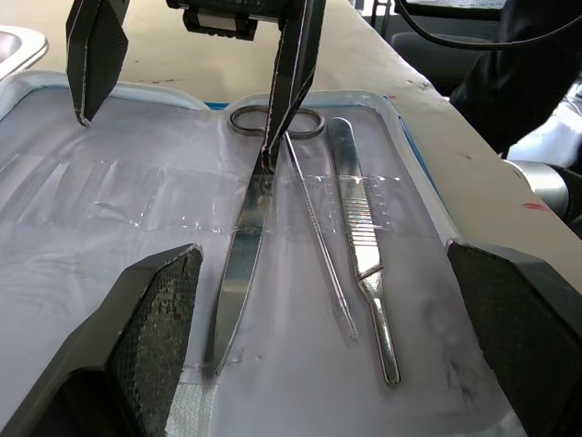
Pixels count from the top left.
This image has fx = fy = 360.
**Depth estimate for the surface at <304, 137>, please.
a. 159 millimetres b. 294 millimetres**
a

**How much distance separates the camera from the surface at <505, 170>?
a. 81 millimetres b. 155 millimetres**
b

**Estimate the camera's range to the surface at <433, 194>.
a. 62 millimetres b. 134 millimetres**
b

**What's the difference between how far the surface at <561, 243> is and how far the surface at <115, 306> is from the camera?
a. 106 millimetres b. 319 millimetres c. 61 millimetres d. 184 millimetres**
c

